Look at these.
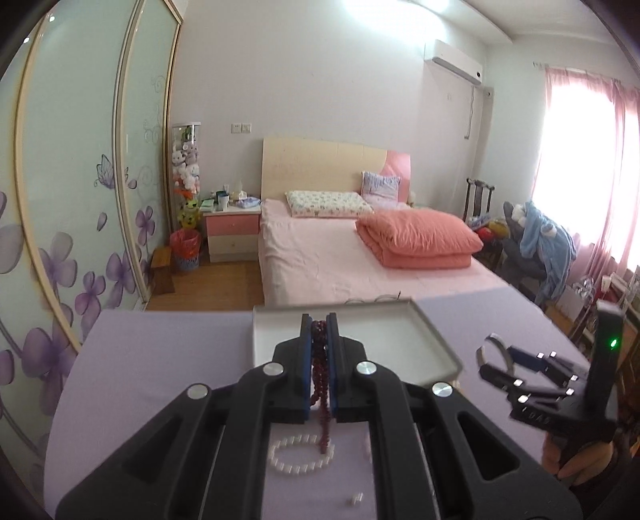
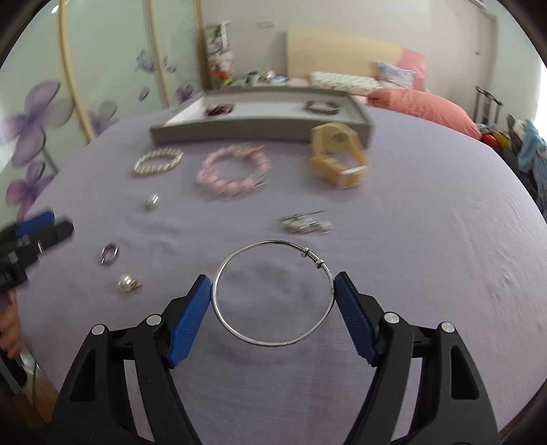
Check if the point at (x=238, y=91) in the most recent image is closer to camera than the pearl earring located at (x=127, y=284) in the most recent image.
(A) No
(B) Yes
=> A
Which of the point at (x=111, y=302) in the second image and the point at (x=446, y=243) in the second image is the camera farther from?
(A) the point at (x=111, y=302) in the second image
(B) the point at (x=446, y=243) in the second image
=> B
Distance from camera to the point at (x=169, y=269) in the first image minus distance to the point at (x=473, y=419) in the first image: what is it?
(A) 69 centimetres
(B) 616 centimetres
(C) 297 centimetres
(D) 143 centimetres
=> D
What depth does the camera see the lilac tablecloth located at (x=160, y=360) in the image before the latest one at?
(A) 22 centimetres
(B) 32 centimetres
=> B
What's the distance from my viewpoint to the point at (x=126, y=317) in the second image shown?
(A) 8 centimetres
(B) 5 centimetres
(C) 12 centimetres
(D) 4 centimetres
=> C
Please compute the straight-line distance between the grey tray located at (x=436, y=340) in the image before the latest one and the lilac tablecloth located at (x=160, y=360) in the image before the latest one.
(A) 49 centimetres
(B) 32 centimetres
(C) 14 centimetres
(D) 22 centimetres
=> A
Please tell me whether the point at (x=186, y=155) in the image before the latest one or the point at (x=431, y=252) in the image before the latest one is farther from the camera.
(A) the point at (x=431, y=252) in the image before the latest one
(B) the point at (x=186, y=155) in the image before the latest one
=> B
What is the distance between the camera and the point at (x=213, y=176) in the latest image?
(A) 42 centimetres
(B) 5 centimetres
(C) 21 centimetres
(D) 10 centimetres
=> C
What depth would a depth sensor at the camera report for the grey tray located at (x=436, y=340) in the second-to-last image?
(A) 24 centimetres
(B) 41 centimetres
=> B
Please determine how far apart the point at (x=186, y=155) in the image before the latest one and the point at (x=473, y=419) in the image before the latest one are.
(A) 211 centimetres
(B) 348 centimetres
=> A
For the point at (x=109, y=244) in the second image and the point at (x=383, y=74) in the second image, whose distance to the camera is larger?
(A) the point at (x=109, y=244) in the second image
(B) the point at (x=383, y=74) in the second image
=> B
